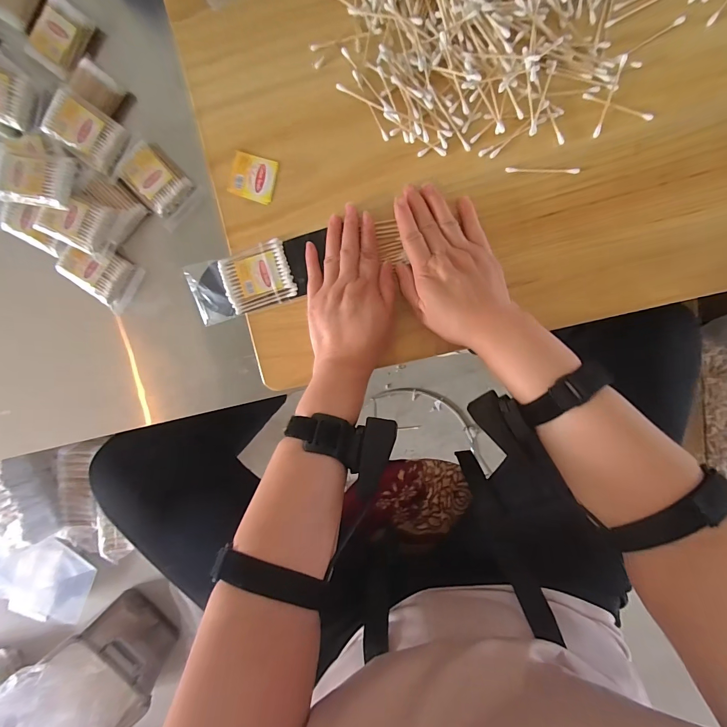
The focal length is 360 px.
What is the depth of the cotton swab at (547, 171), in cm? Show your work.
Edges: (505, 170), (580, 171)
Real span ≈ 7.7 cm
Span in the image = √((580 - 505)² + (171 - 170)²) = 75 px
Distance = focal length × real span / span in the image = 360 × 7.7 / 75 = 37.0 cm
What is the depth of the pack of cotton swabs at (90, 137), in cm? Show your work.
Edges: (48, 106), (120, 156)
Real span ≈ 10.0 cm
Span in the image = √((120 - 48)² + (156 - 106)²) = 88 px
Distance = focal length × real span / span in the image = 360 × 10.0 / 88 = 40.9 cm
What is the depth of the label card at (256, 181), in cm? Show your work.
Edges: (231, 171), (276, 183)
Real span ≈ 4.9 cm
Span in the image = √((276 - 231)² + (183 - 171)²) = 47 px
Distance = focal length × real span / span in the image = 360 × 4.9 / 47 = 37.5 cm
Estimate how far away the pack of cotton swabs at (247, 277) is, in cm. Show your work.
Edges: (193, 298), (289, 266)
Real span ≈ 10.9 cm
Span in the image = √((289 - 193)² + (298 - 266)²) = 101 px
Distance = focal length × real span / span in the image = 360 × 10.9 / 101 = 38.9 cm
